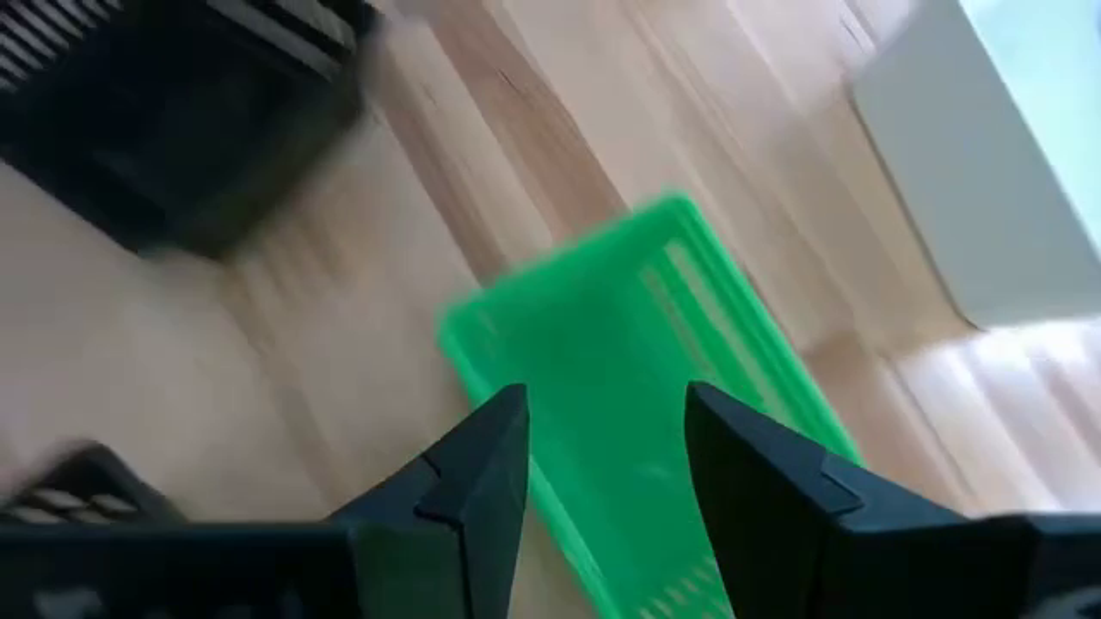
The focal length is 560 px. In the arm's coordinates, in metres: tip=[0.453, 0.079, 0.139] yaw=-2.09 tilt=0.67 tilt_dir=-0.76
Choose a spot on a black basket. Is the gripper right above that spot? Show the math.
Black basket: at (178, 100)
Going straight down, the gripper lands at: (522, 445)
Error right in the image ≈ -0.161 m
Error up in the image ≈ 0.148 m
Image right, in the arm's axes = (cos(yaw), sin(yaw)) = (cos(-2.09), sin(-2.09)) = (-0.496, -0.868)
Image up, in the arm's axes = (-sin(yaw), cos(yaw)) = (0.868, -0.496)
Move = error right × image right + error up × image up = -0.161 × (-0.496, -0.868) + 0.148 × (0.868, -0.496) = (0.208, 0.066) m
Goal = tip + move = (0.453, 0.079) + (0.208, 0.066) = (0.661, 0.145) m
Distance to move = √(0.208² + 0.066²) = 0.218 m
Lined up (within 0.02 m)? 0.218 ≥ 0.02, so no
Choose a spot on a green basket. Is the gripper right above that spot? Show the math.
Green basket: at (632, 317)
Going straight down, the gripper lands at: (522, 445)
Error right in the image ≈ 0.054 m
Error up in the image ≈ 0.063 m
Image right, in the arm's axes = (cos(yaw), sin(yaw)) = (cos(-2.09), sin(-2.09)) = (-0.496, -0.868)
Image up, in the arm's axes = (-sin(yaw), cos(yaw)) = (0.868, -0.496)
Move = error right × image right + error up × image up = 0.054 × (-0.496, -0.868) + 0.063 × (0.868, -0.496) = (0.028, -0.078) m
Goal = tip + move = (0.453, 0.079) + (0.028, -0.078) = (0.481, 0.001) m
Distance to move = √(0.028² + (-0.078)²) = 0.083 m
Lined up (within 0.02 m)? 0.083 ≥ 0.02, so no
